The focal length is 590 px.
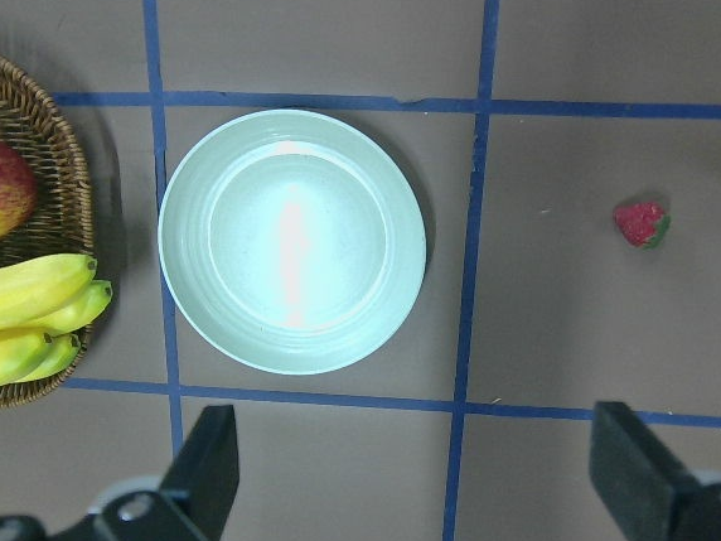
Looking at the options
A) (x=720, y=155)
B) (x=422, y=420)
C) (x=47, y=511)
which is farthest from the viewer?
(x=47, y=511)

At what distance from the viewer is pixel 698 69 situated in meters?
0.40

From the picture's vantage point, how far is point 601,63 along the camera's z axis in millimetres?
403

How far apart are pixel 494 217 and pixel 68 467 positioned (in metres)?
0.43

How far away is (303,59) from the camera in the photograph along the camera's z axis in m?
0.42

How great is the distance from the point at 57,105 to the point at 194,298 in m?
0.18

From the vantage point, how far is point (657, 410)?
1.521ft

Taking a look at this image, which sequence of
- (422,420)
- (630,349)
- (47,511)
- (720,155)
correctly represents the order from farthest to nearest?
(47,511), (422,420), (630,349), (720,155)

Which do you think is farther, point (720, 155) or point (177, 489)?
point (720, 155)

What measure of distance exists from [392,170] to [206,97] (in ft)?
0.49

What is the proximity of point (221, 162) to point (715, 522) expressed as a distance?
1.282 feet

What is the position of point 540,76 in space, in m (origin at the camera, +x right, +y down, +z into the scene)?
(0.125, -0.135, 0.409)

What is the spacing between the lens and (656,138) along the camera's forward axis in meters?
0.41

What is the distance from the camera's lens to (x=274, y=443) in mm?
503

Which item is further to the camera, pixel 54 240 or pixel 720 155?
pixel 54 240

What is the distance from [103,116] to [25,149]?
0.07 m

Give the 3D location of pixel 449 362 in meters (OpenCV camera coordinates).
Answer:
(0.071, 0.073, 0.469)

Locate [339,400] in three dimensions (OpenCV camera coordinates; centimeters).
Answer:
(-1.7, 10.7, 48.7)

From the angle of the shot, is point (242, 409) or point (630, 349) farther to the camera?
point (242, 409)

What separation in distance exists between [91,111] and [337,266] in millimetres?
217

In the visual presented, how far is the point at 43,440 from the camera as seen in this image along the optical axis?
0.52m

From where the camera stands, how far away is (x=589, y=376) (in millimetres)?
462

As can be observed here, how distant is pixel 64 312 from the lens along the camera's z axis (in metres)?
0.41
